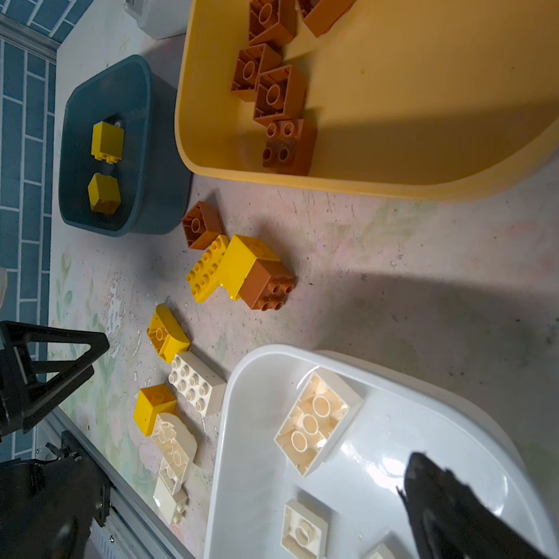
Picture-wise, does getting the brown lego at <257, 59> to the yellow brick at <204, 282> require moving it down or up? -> down
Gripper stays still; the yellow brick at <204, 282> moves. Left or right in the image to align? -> right
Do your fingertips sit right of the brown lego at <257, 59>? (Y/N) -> N
